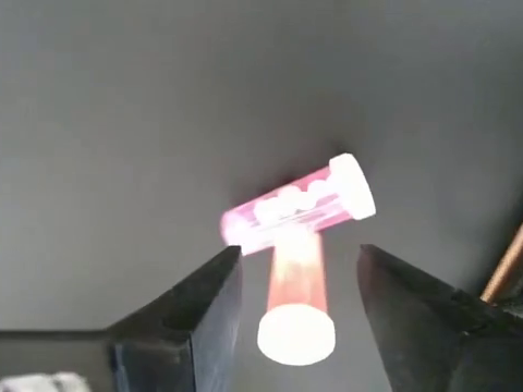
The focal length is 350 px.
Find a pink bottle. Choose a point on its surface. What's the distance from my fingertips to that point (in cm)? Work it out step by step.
Where the fingertips would meet: at (299, 257), depth ≈ 10.9 cm
Pink bottle: at (325, 199), depth ≈ 14.2 cm
Forward = object depth - fingertip depth = 14.2 - 10.9 = 3.3 cm
Right of the fingertips ≈ 1.4 cm
Down from the fingertips ≈ -1.8 cm
Distance = √(forward² + right² + down²) = √(3.3² + 1.4² + (-1.8)²) = 4.0 cm
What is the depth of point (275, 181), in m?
0.159
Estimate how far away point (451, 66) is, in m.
0.124
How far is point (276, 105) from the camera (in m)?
0.139
